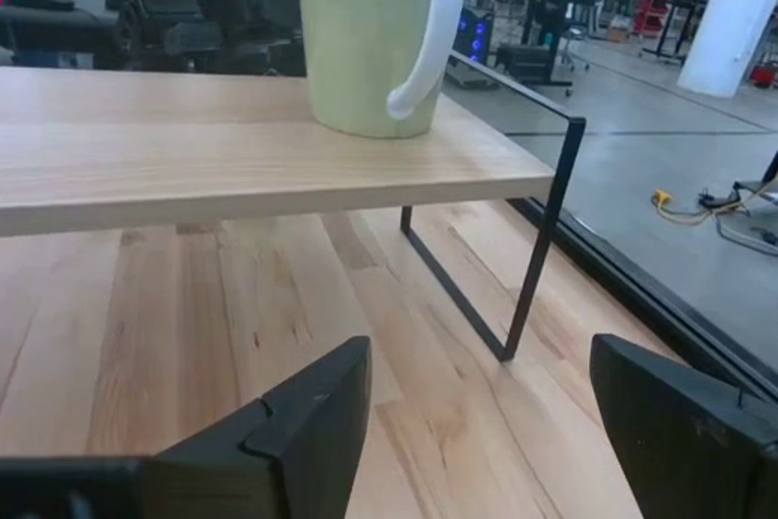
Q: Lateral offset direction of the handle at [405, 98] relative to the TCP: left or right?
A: left
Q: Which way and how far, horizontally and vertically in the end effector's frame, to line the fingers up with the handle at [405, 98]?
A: left 26mm, up 49mm
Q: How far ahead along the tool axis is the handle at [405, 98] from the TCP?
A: around 179mm
